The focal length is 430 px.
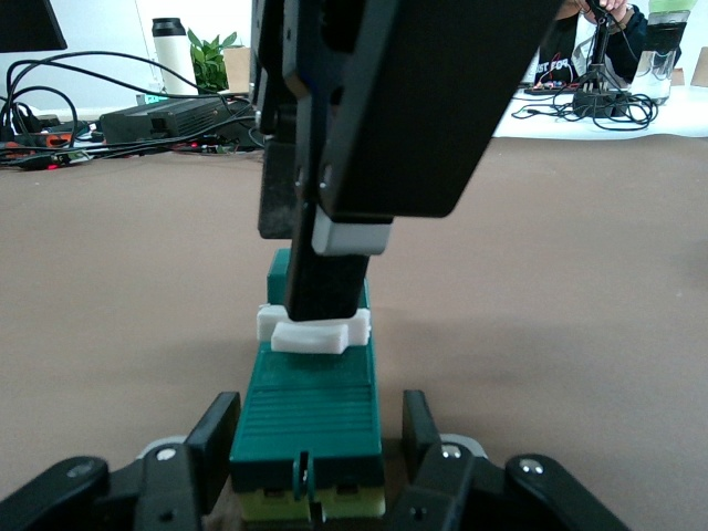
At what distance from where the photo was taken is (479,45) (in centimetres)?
8.7

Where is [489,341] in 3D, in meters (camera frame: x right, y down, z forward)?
(0.063, 0.034, 0.205)

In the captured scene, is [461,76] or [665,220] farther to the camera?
[665,220]

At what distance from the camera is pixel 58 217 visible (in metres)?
0.401

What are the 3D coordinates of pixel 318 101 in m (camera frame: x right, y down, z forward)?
(-0.010, -0.045, 0.114)

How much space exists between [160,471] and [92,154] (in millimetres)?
648

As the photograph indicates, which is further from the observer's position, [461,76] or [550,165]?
[550,165]

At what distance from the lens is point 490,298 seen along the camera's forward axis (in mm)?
240

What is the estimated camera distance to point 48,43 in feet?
2.112

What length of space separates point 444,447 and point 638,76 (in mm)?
999

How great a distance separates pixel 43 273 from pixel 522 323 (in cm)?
31.4

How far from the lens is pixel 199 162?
57.5 cm

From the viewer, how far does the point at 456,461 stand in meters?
0.110

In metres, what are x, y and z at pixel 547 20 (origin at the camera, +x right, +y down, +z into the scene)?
(0.039, -0.051, 0.087)

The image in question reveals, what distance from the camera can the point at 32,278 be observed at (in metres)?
0.290

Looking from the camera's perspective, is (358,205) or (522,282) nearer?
(358,205)

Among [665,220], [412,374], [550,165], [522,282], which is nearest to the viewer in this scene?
[412,374]

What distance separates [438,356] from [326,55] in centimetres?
13.6

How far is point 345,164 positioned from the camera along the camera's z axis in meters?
0.099

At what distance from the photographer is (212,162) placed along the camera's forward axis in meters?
0.571

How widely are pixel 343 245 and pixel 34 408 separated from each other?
16.1 cm

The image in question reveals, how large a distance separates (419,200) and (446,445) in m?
0.067

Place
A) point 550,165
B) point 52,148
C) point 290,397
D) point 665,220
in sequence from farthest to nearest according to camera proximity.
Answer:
point 52,148 → point 550,165 → point 665,220 → point 290,397
